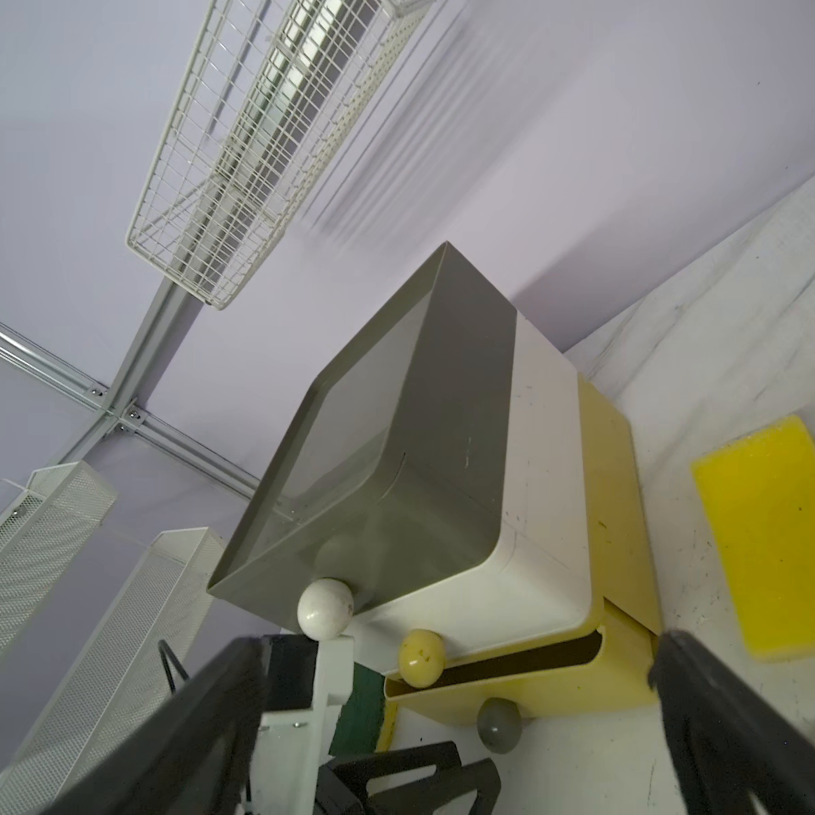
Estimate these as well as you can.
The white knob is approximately 2.7 centimetres in width.
